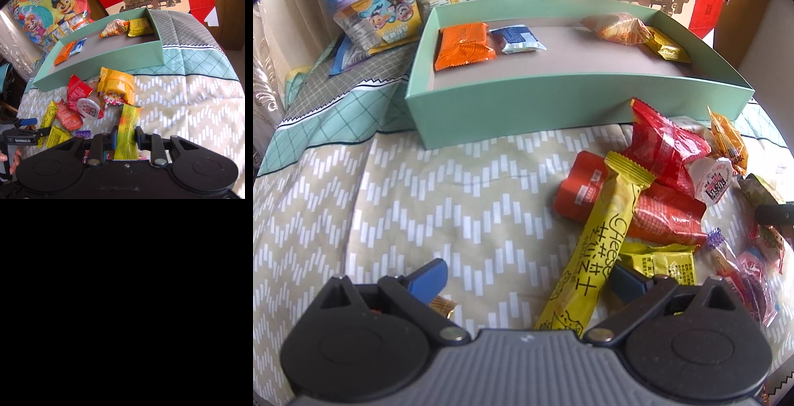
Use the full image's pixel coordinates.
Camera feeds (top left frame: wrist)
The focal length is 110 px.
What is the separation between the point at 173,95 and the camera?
0.180 m

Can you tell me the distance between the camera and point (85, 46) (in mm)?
351

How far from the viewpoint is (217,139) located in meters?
0.127

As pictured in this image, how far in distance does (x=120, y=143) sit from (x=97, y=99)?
0.355 feet

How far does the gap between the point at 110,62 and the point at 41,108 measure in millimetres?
277

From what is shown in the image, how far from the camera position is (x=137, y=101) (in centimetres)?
19.7

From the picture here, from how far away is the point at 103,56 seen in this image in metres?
0.198

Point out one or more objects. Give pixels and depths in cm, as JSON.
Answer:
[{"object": "cloth", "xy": [191, 107], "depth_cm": 15.4}, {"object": "cartoon gift bag", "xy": [50, 19], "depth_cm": 32.0}, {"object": "yellow-green packet", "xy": [128, 130], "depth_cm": 13.0}]

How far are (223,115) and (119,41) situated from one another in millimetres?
308

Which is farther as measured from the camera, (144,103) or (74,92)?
(74,92)

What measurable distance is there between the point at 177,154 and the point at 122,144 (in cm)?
6.9

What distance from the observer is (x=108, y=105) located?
0.693ft

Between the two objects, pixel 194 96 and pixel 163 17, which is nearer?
pixel 194 96

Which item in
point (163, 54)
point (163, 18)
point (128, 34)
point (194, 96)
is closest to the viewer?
point (194, 96)

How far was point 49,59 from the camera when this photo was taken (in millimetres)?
338

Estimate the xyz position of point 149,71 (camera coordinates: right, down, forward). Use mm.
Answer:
(44, -59, 217)

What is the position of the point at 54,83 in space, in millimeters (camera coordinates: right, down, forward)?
(-205, -50, 275)

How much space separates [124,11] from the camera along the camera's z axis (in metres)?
0.371
